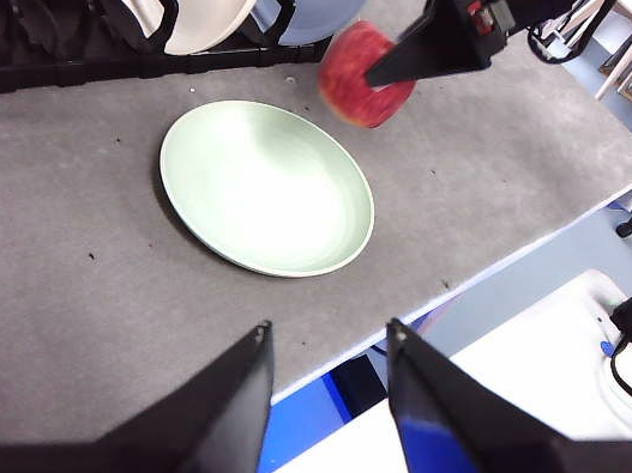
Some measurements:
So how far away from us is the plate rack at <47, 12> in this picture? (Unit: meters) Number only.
0.486

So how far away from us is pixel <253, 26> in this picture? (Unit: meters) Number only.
0.608

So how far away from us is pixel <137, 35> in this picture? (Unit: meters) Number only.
0.521

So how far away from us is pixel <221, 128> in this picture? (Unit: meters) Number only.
0.512

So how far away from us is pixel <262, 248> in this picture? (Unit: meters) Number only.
0.459

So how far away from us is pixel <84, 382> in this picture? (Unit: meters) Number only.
0.349

